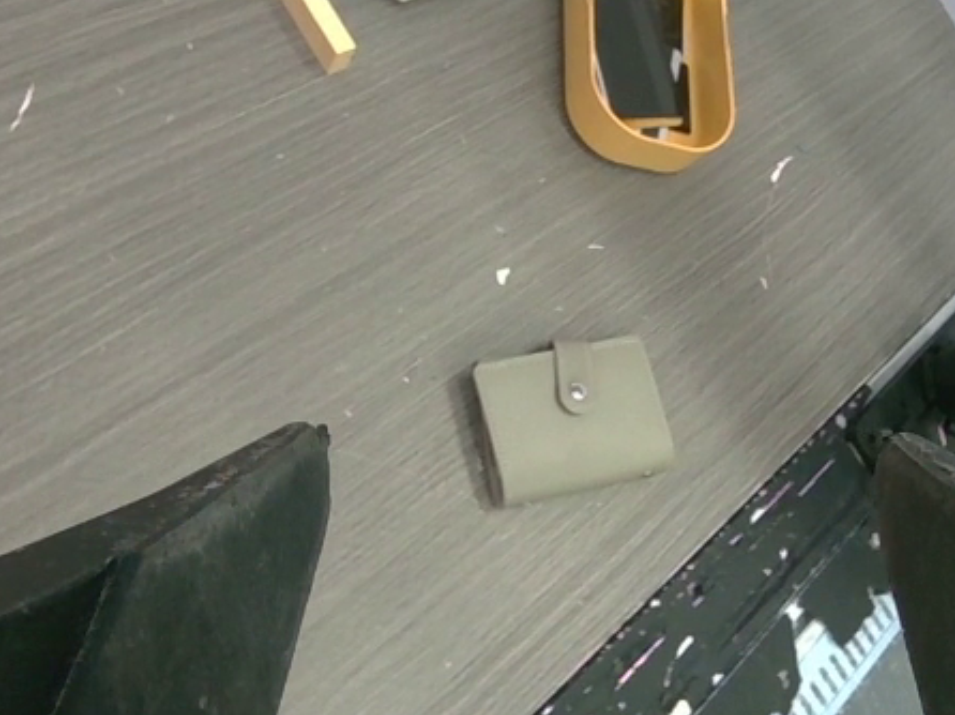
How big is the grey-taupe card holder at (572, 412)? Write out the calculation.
Actual size ≈ 7.9 cm
Opposite edges: (556, 342), (588, 489)
Size in pixels = √((588 − 556)² + (489 − 342)²) = 150 px
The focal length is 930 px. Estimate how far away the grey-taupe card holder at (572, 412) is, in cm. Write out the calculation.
Distance from the camera = focal length × actual size / size in pixels = 930 × 7.9 / 150 = 49.0 cm
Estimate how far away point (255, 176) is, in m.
0.47
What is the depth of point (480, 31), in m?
0.56
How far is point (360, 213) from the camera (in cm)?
48.7
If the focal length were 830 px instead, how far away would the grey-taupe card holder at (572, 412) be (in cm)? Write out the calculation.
Distance from the camera = focal length × actual size / size in pixels = 830 × 7.9 / 150 = 43.7 cm
